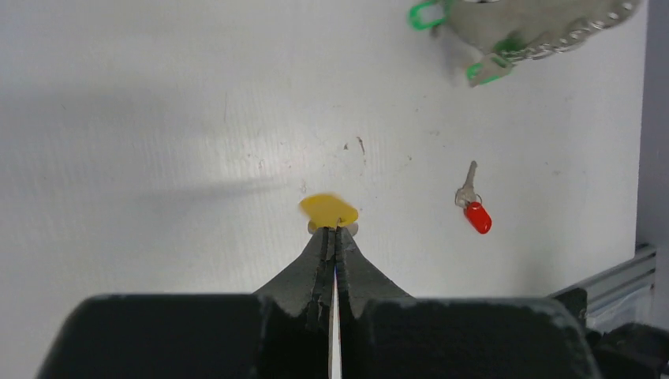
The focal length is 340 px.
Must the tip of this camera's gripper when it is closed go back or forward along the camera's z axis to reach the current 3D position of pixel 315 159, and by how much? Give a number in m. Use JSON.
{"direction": "forward", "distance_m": 0.133}

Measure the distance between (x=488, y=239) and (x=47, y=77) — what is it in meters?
0.40

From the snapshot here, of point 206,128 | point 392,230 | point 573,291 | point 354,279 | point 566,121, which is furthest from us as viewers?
point 573,291

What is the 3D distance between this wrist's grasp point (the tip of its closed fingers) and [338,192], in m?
0.15

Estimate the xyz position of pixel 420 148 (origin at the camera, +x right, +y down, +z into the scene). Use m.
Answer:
(0.077, -0.042, 0.325)

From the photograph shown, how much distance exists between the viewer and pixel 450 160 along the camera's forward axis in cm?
34.3

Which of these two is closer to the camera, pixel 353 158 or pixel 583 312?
pixel 353 158

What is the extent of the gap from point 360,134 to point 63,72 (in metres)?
0.21

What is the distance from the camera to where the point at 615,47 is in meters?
0.43

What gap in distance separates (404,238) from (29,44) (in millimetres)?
307

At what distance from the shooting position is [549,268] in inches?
16.87

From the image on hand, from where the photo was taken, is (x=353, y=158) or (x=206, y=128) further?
(x=353, y=158)

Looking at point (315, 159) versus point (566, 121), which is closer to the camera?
point (315, 159)

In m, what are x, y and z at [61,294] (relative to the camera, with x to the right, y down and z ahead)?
(-0.181, 0.066, 0.220)

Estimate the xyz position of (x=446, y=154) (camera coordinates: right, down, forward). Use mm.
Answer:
(107, -39, 340)

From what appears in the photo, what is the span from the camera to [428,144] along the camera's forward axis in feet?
1.08

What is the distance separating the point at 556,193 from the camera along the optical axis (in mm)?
419

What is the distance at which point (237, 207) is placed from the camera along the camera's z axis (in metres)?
0.26

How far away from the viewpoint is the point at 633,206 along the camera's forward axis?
49.1 centimetres

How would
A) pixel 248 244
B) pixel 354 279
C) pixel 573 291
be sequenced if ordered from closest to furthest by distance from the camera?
pixel 354 279 < pixel 248 244 < pixel 573 291

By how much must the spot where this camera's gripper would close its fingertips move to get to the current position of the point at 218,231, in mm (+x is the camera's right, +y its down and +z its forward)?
(-89, 10, 107)

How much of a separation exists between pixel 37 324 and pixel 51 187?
88 millimetres

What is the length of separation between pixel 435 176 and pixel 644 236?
457 millimetres

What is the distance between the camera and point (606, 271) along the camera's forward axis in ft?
1.59

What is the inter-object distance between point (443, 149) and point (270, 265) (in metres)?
0.20

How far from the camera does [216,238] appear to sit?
0.26 m

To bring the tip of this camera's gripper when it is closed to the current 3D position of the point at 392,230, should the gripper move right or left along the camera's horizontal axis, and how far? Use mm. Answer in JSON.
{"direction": "right", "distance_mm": 52}
